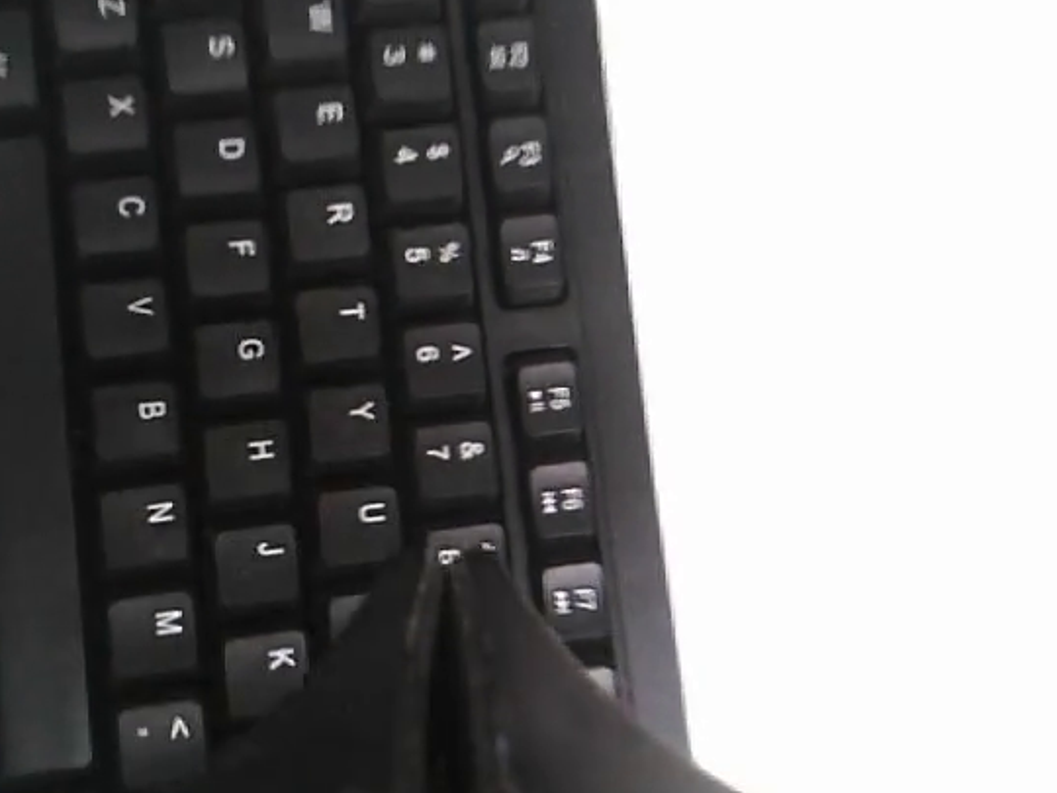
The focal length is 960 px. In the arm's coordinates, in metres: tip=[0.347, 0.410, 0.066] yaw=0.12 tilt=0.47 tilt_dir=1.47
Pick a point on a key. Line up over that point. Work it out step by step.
Key: at (257, 560)
Spot straight below the gripper: (401, 617)
Error right in the image ~ -0.025 m
Error up in the image ~ 0.010 m
Image right, in the arm's axes = (cos(yaw), sin(yaw)) = (cos(0.12), sin(0.12)) = (0.993, 0.120)
Image up, in the arm's axes = (-sin(yaw), cos(yaw)) = (-0.120, 0.993)
Move = error right * image right + error up * image up = -0.025 * (0.993, 0.120) + 0.010 * (-0.120, 0.993) = (-0.026, 0.007) m
Goal = tip + move = (0.347, 0.410) + (-0.026, 0.007) = (0.321, 0.417) m
Length of the move = sqrt((-0.026)**2 + 0.007**2) = 0.027 m
Lined up before the move (within 0.02 m)? 0.027 >= 0.02, so no
